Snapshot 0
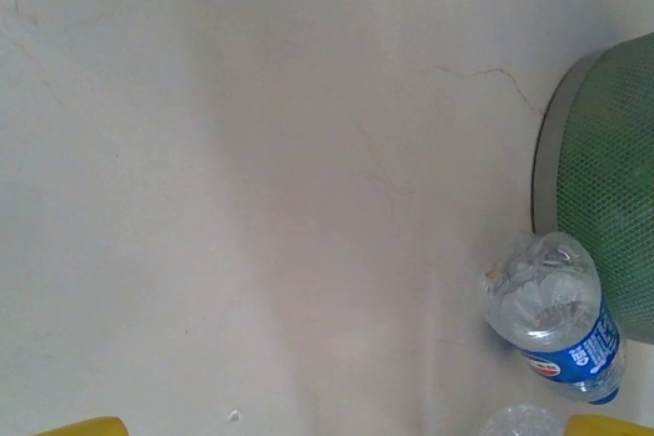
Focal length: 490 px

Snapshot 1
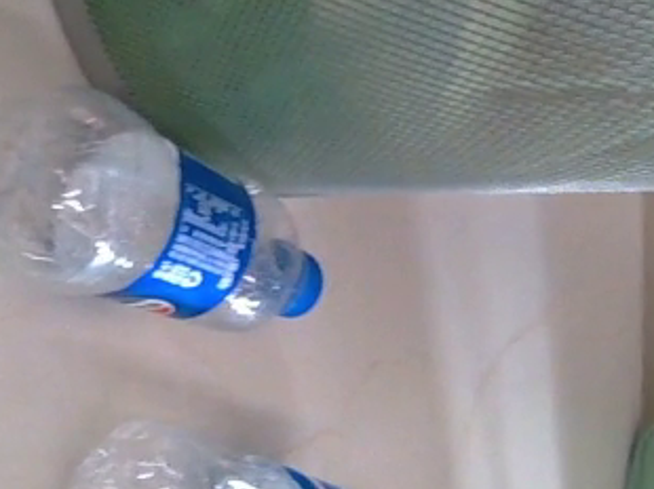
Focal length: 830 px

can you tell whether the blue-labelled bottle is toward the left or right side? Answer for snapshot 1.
Left
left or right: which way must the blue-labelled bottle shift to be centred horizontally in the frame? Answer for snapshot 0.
Left
